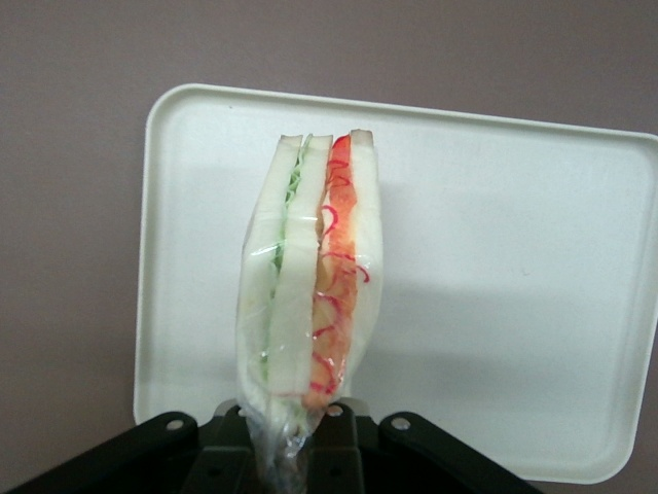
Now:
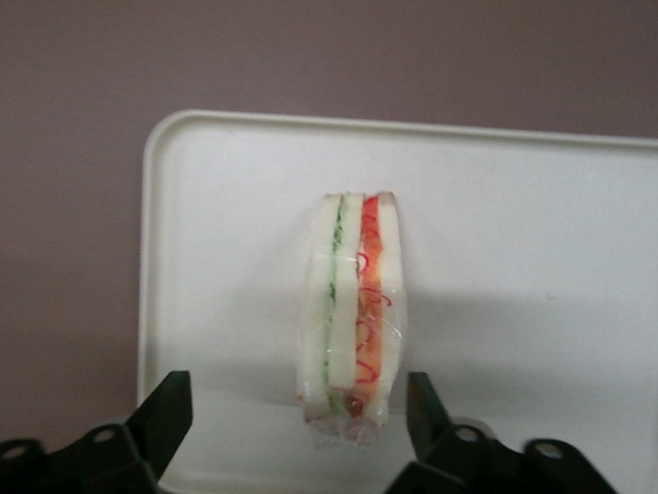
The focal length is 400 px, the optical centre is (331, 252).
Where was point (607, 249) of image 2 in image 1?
[578, 231]
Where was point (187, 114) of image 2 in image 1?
[188, 87]
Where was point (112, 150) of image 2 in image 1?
[113, 120]
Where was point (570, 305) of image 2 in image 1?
[543, 281]
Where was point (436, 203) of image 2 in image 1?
[424, 182]
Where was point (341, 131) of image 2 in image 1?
[337, 110]
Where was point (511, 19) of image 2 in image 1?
[501, 9]
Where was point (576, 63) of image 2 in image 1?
[559, 55]
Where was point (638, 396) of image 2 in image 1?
[599, 366]
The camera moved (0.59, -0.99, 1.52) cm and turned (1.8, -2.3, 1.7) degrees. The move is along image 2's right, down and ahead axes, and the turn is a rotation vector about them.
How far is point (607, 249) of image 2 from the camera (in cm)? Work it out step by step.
In image 1: (578, 231)
Lens distortion: small
With the camera's turn undone = (578, 231) rotated by (-1.8, 2.3, -1.7) degrees = (600, 235)
Parallax in y = 235 − 249 = -14 px
Pixels from centre = 235 − 252 = -17 px
Depth = (focal length × move down − pixels from centre × move ahead) ÷ parallax = (400 × (-0.99) − (-17) × 1.52) ÷ (-14) = (-396 − (-25.84)) ÷ (-14) = -370.16 ÷ (-14) = 26.4 cm
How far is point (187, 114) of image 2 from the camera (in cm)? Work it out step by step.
In image 1: (188, 87)
Lens distortion: small
With the camera's turn undone = (188, 87) rotated by (-1.8, 2.3, -1.7) degrees = (203, 108)
Parallax in x = 203 − 187 = 16 px
Pixels from centre = 203 − 331 = -128 px
Depth = (focal length × move right − pixels from centre × move ahead) ÷ parallax = (400 × 0.59 − (-128) × 1.52) ÷ 16 = (236 − (-194.56)) ÷ 16 = 430.56 ÷ 16 = 26.9 cm
